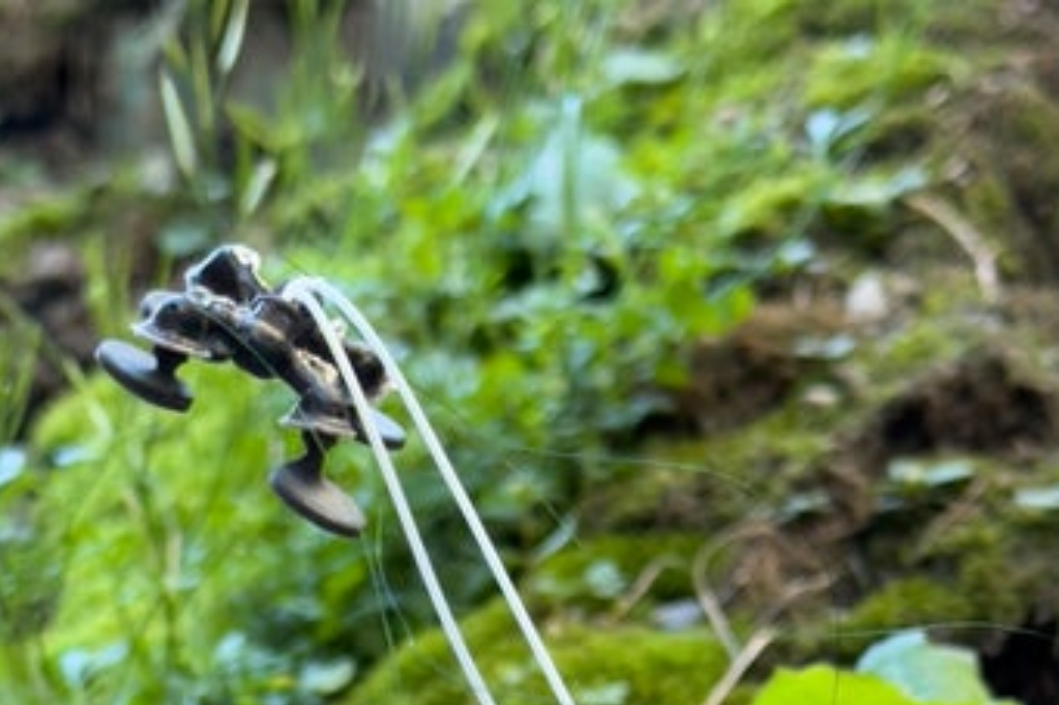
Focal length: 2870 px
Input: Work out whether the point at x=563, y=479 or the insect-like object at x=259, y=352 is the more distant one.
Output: The point at x=563, y=479 is further.
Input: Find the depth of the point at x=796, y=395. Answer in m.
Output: Maybe 0.506 m.
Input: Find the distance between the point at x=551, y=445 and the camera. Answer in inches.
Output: Looks like 19.7 in.
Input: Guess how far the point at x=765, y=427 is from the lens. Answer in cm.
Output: It's roughly 50.2 cm from the lens.
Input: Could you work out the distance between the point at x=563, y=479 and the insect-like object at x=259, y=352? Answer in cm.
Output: 19.0 cm or so.
